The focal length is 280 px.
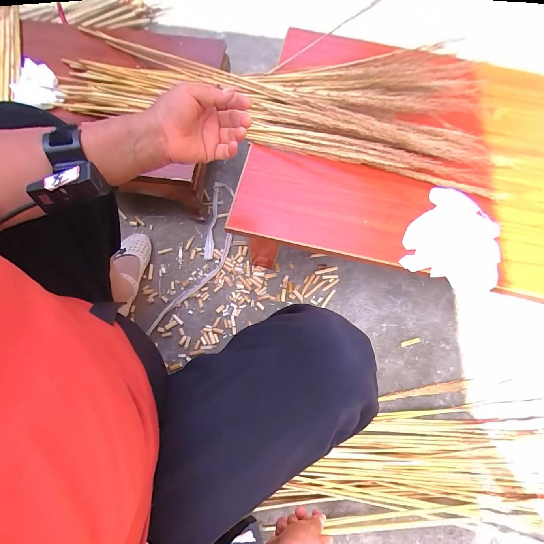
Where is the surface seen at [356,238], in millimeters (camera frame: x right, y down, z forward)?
(150, -59, 487)

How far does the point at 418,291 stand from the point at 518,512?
19.05 inches

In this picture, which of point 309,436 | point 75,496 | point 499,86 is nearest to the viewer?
point 75,496

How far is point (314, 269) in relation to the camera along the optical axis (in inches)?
29.04

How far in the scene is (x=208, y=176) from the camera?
769 millimetres

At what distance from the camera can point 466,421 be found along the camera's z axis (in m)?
0.625

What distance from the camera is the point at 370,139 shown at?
506mm

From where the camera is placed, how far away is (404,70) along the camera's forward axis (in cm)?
52.7

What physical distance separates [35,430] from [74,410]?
0.93 inches

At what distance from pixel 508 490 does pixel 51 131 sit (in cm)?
98.4

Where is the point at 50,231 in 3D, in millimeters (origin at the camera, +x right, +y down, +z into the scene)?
(-281, -51, 349)

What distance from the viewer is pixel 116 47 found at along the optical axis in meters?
0.715

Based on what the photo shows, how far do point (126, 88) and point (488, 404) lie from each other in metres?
1.090

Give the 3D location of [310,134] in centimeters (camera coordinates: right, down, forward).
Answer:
(7.5, -26.8, 53.6)

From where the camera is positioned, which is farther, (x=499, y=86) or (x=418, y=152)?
(x=499, y=86)

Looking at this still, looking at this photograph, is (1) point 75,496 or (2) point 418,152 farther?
(2) point 418,152

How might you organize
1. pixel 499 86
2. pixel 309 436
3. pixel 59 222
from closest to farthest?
pixel 309 436
pixel 59 222
pixel 499 86

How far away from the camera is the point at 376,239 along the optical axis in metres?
0.485

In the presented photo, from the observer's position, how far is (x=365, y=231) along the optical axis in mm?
493

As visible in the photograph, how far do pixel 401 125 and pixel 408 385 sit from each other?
564 mm

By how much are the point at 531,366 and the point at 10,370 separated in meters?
0.962

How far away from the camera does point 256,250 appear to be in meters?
0.734

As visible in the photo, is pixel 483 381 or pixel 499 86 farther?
pixel 483 381
